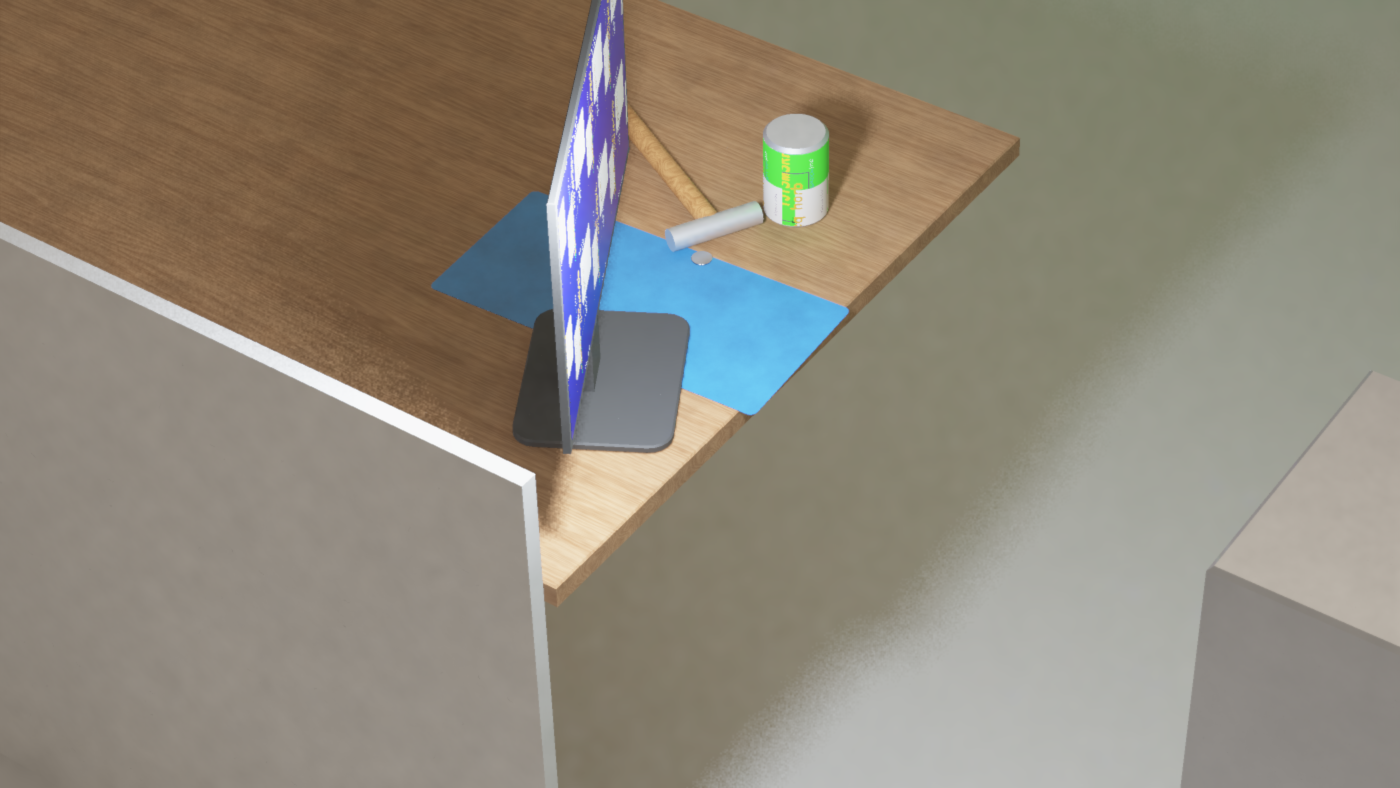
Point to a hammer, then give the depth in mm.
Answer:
(689, 195), 3566 mm

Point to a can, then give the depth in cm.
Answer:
(795,170), 350.0 cm

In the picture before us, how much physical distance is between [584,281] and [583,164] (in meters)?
0.124

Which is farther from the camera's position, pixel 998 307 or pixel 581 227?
pixel 998 307

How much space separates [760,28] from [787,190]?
166.9cm

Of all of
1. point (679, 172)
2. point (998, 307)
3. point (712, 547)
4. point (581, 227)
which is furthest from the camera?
point (998, 307)

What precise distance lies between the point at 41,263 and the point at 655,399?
0.653 meters

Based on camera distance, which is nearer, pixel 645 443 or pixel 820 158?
pixel 645 443

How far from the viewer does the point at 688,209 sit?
3.564 m

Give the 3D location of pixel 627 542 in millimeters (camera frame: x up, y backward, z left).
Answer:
(-200, -4239, 98)

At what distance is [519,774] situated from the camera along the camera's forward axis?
326.7cm

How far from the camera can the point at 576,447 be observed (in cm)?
327.8

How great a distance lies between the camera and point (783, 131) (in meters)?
3.511

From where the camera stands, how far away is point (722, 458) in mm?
4362

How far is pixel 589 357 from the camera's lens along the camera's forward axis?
3.202m

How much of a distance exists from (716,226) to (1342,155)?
1.657 metres

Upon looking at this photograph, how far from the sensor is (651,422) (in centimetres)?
329.7

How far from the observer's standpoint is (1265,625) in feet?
7.345

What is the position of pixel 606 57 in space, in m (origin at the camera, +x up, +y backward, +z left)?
(0.344, -3.217, 0.095)
